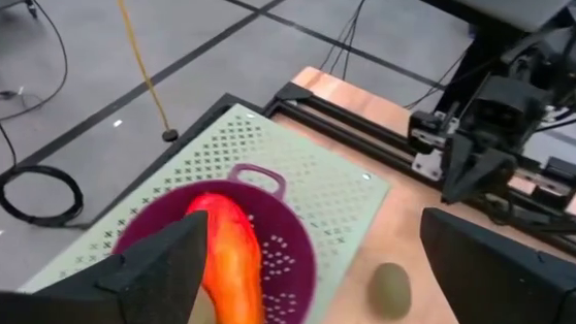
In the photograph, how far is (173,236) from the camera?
3.28 inches

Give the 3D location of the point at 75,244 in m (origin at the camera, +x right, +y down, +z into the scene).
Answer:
(-0.200, 0.077, 0.309)

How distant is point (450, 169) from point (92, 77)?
2151mm

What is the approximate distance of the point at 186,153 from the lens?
39.5cm

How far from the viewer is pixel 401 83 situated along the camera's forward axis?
2.314m

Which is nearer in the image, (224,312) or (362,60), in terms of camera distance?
(224,312)

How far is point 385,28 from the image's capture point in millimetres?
2803

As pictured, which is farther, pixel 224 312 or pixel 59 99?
pixel 59 99

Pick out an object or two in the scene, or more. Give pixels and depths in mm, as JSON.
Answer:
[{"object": "purple bowl", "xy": [290, 272], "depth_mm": 275}, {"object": "long orange-red fruit", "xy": [230, 260], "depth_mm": 241}]

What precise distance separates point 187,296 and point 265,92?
6.712 ft

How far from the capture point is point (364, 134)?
65.8 centimetres

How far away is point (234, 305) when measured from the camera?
22.8 cm

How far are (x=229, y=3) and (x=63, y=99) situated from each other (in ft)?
5.037

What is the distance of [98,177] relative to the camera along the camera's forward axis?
152.7 cm

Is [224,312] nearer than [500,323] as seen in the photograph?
No

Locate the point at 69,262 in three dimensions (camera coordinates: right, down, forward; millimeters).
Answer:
(-198, 91, 297)

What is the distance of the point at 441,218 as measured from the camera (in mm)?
97

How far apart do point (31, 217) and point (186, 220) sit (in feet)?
5.297
